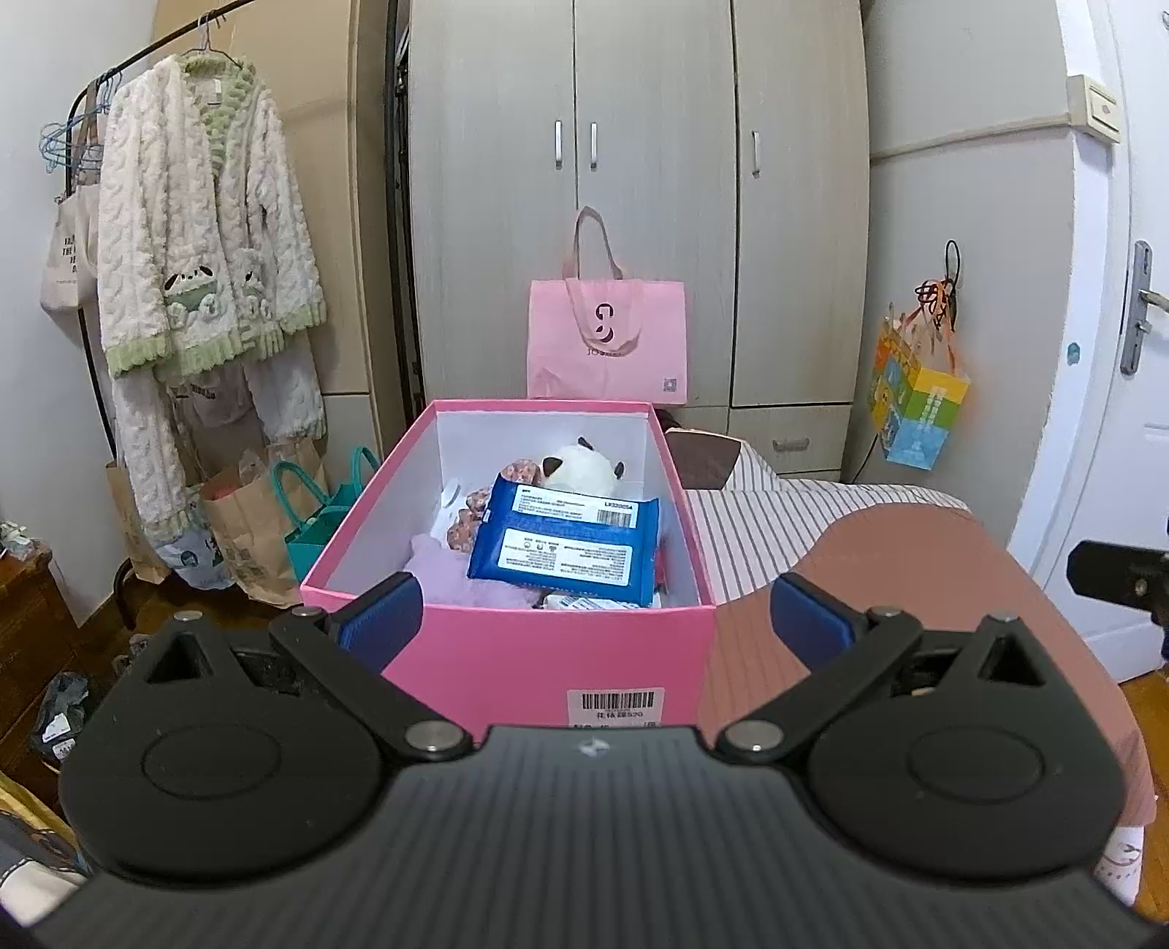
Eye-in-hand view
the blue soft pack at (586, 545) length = 4.9in.
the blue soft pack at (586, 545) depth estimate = 15.0in.
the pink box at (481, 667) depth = 9.8in.
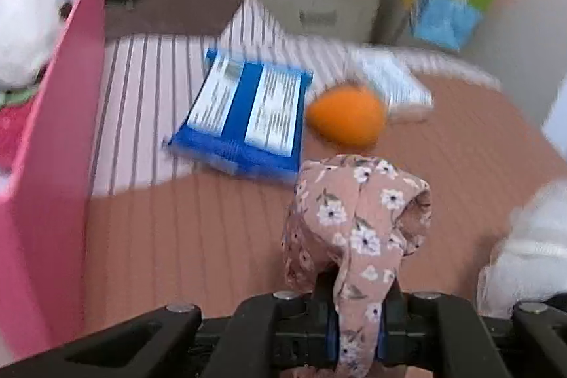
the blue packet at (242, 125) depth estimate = 11.9in.
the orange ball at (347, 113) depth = 12.8in.
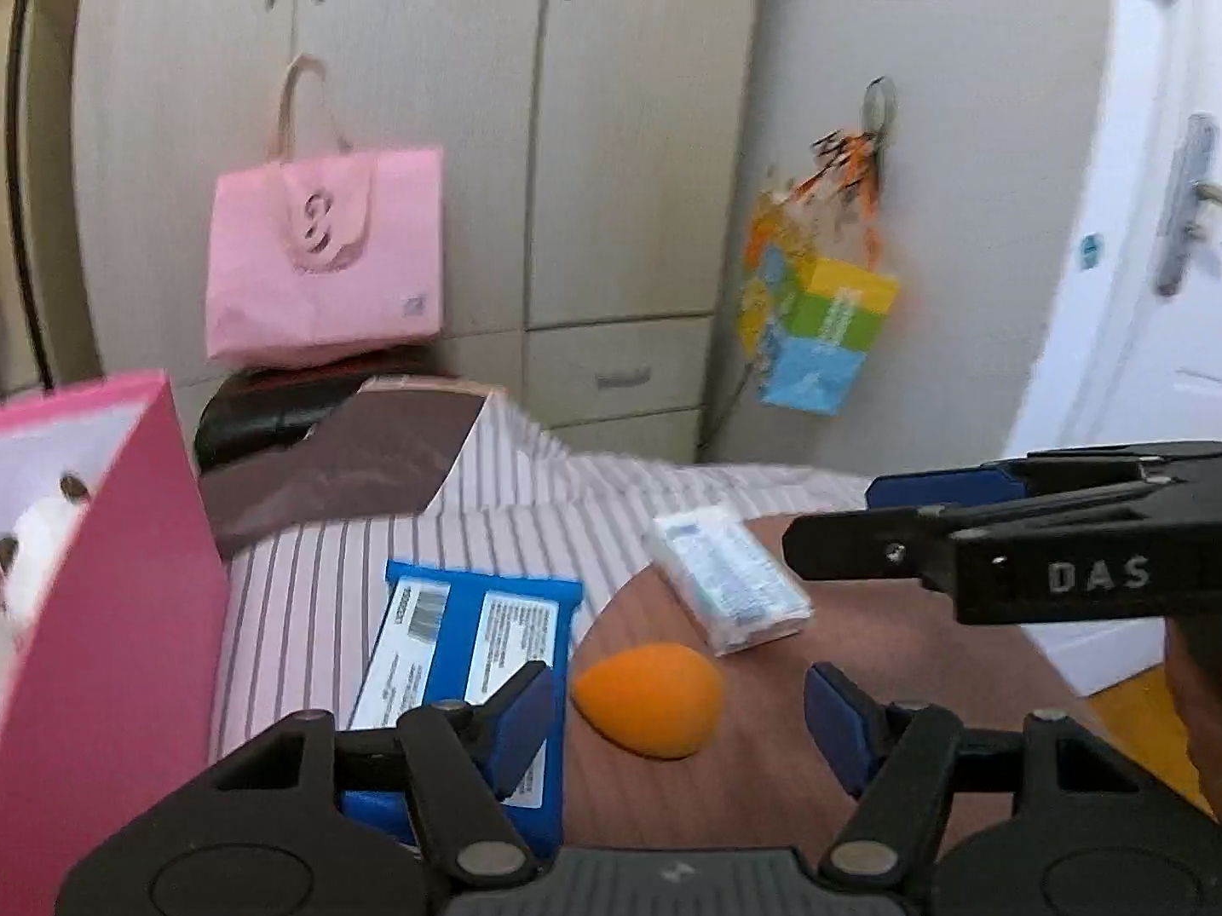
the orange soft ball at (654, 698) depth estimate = 8.2in.
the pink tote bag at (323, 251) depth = 25.5in.
